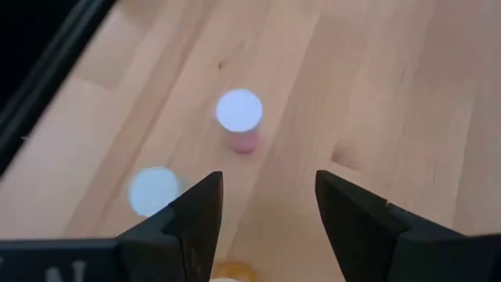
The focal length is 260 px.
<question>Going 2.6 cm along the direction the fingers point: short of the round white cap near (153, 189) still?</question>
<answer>no</answer>
